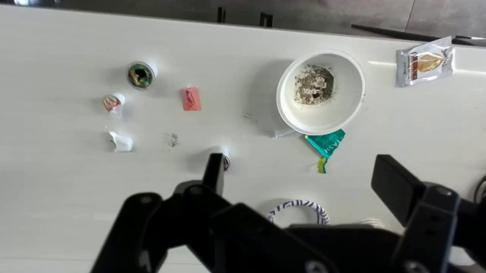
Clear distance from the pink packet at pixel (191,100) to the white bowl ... 14.6 centimeters
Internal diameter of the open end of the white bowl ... 14.0 centimeters
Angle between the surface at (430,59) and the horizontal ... 3 deg
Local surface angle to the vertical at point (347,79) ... 25 deg
